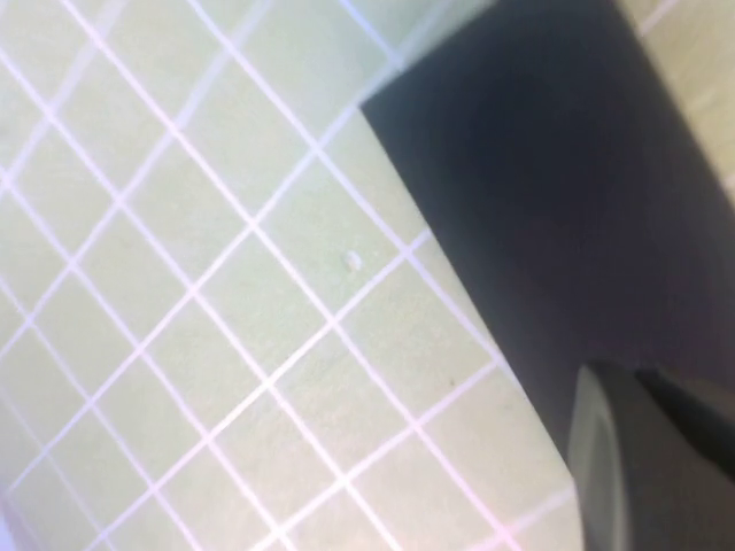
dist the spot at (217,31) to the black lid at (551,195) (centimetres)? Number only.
13.1
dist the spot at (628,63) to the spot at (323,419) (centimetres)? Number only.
15.9
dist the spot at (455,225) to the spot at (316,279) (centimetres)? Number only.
5.7
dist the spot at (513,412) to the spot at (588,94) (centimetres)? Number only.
10.3
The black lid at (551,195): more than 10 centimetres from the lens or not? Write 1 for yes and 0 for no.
1
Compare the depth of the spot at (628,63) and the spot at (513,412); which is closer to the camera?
spot at (628,63)
